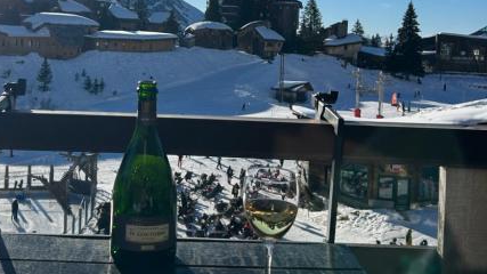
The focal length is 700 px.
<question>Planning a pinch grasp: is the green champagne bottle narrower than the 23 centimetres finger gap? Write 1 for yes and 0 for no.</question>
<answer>1</answer>
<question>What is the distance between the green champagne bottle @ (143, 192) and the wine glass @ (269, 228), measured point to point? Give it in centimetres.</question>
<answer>23</answer>
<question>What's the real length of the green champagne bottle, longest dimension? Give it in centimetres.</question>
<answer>30</answer>
